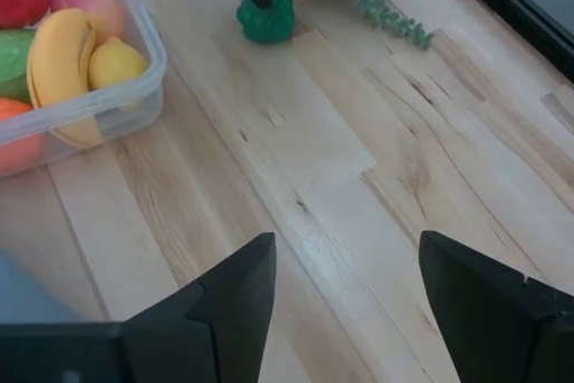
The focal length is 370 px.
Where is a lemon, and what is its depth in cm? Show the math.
Location: (118, 63)
Opposite edges: (89, 69), (138, 52)
Size in the image = sqrt((138 - 89)^2 + (69 - 52)^2) = 52 px
True size ≈ 3.6 cm
Depth = focal length * true size / size in the image = 370 * 3.6 / 52 = 25.6 cm
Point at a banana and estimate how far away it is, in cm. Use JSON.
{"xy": [63, 41], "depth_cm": 24.4}
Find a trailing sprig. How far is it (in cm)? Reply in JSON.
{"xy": [401, 26], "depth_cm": 35.7}
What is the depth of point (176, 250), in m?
0.25
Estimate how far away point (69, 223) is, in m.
0.25
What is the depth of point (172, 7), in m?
0.35
